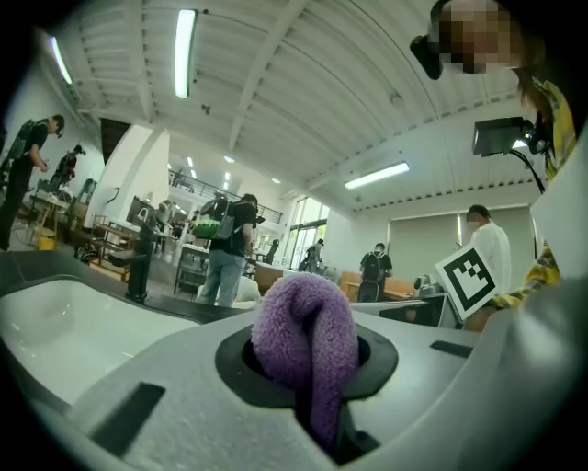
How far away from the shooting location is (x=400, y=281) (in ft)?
8.84

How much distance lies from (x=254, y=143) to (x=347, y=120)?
174.7cm

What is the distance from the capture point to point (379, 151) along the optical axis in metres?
1.86

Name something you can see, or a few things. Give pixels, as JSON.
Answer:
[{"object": "cloth", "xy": [308, 331]}]

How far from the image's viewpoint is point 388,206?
348.0 centimetres

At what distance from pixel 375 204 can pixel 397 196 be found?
76.5cm

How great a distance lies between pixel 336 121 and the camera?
5.389ft

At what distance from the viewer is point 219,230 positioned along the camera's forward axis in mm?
1044

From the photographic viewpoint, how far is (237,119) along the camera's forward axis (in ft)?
5.50

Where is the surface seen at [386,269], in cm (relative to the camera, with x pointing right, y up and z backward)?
(150.5, -58.5, -214.7)

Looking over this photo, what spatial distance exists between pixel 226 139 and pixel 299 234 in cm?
398.1

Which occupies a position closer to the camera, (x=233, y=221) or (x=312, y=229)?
(x=233, y=221)

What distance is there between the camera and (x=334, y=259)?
445.5 cm

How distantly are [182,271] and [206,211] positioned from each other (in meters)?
1.71

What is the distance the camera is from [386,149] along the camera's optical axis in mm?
1790

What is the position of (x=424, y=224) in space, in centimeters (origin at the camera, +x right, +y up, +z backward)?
(306.2, 27.7, -270.9)

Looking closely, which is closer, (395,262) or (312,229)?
(395,262)

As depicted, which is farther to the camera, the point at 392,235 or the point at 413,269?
the point at 392,235
